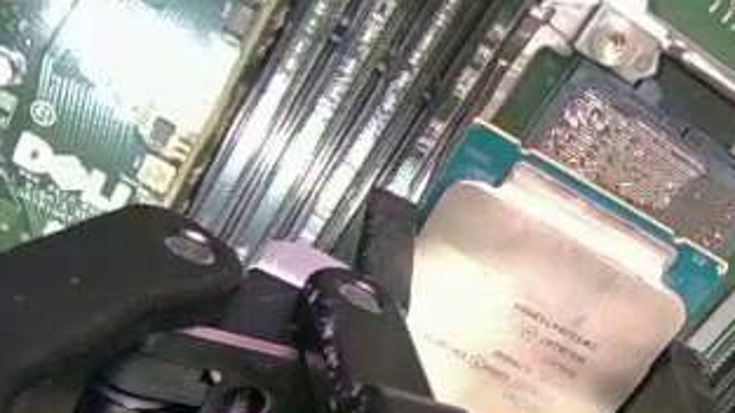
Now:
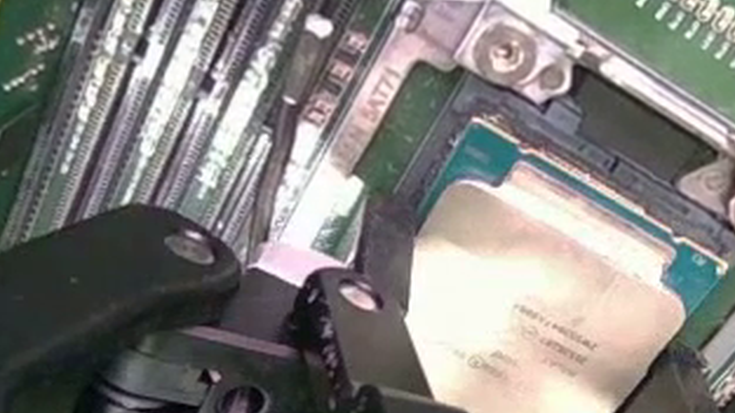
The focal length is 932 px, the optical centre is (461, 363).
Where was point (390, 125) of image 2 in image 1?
[517, 96]
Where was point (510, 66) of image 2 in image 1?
[616, 53]
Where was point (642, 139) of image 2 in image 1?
[706, 113]
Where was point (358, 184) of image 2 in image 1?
hidden
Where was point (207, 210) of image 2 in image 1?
[369, 157]
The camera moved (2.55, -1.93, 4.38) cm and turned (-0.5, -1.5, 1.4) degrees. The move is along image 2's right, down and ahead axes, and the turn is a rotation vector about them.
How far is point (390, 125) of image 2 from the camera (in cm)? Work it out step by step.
Same point in image 1: (517, 96)
Lens distortion: small
Without the rotation = (517, 96) rotated by (0.5, 1.5, -1.4) degrees = (535, 85)
Shift in x = 535 - 390 = 145 px
Pixels from centre = 535 - 461 = 74 px
Depth = (focal length * move right - pixels from centre * move ahead) / shift = (932 * 2.55 - 74 * 4.38) / 145 = (2376.6 - 324.12) / 145 = 2052.48 / 145 = 14.2 cm
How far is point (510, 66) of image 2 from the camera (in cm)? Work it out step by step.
Same point in image 1: (616, 53)
Lens distortion: small
Without the rotation = (616, 53) rotated by (0.5, 1.5, -1.4) degrees = (634, 38)
Shift in x = 634 - 510 = 124 px
Pixels from centre = 634 - 461 = 173 px
Depth = (focal length * move right - pixels from centre * move ahead) / shift = (932 * 2.55 - 173 * 4.38) / 124 = (2376.6 - 757.74) / 124 = 1618.86 / 124 = 13.1 cm
